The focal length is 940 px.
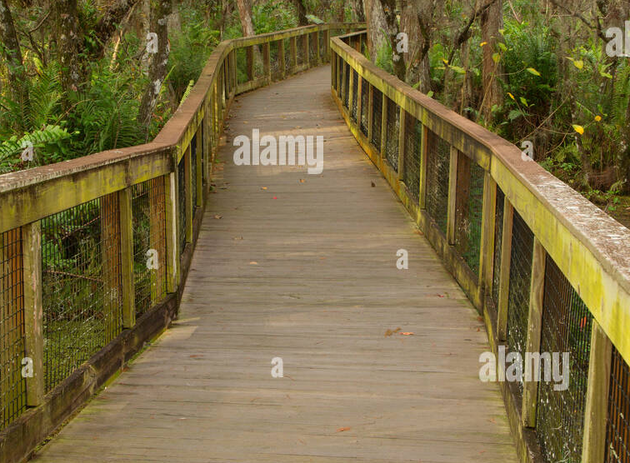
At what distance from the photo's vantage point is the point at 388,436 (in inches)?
171

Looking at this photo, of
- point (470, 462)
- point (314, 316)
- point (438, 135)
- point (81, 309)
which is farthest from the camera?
point (438, 135)

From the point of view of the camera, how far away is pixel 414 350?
18.4ft

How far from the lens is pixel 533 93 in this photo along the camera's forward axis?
41.6 ft

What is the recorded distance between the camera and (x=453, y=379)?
5147mm

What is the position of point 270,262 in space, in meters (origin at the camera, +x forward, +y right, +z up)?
(7.72, -0.37, -0.26)

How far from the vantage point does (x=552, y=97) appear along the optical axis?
1273 centimetres

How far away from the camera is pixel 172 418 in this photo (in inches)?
179

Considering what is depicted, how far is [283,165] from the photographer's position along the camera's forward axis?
40.2 ft

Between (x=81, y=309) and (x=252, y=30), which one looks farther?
(x=252, y=30)

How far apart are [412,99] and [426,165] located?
76cm

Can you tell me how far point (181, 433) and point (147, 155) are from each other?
77.6 inches

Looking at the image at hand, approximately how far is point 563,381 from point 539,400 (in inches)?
18.0

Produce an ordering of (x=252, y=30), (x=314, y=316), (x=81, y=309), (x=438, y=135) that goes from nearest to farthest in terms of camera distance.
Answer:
(x=81, y=309)
(x=314, y=316)
(x=438, y=135)
(x=252, y=30)

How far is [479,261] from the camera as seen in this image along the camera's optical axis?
20.6 feet

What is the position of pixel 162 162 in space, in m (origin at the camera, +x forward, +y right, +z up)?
(6.12, -1.00, 0.45)

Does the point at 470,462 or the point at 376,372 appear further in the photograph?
the point at 376,372

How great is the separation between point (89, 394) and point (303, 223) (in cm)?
456

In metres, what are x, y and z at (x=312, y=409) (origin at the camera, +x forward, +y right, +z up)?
(4.69, -0.02, -0.88)

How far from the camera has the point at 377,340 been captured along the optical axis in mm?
5828

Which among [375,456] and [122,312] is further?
[122,312]

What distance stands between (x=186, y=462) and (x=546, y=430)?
1.50m

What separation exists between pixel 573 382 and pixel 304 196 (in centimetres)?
710
